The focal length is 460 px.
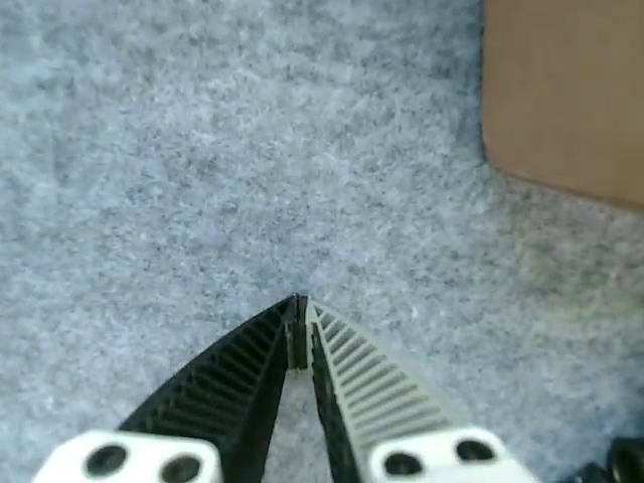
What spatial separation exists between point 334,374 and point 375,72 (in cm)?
6.3

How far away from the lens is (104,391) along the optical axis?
121 millimetres

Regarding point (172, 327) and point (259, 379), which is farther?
point (172, 327)

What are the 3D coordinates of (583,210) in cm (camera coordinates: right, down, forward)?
(6.0, -0.6, 10.2)

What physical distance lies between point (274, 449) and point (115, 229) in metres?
0.070

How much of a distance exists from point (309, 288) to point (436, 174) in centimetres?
3.9

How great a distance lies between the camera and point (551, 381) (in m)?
0.114

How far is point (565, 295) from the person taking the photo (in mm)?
107

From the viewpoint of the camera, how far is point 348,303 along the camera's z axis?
0.363 ft

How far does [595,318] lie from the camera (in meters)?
0.109

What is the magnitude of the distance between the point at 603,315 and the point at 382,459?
0.071m

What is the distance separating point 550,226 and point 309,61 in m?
0.065

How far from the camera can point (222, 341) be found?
0.334 feet

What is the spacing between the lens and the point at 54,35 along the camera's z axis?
0.098m

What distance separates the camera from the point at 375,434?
7.8 centimetres

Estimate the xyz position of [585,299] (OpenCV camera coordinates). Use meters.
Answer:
(0.064, 0.015, 0.108)

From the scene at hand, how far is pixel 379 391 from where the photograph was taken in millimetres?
87

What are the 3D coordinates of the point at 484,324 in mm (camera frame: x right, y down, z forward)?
(41, 21, 110)

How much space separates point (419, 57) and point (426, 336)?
64mm
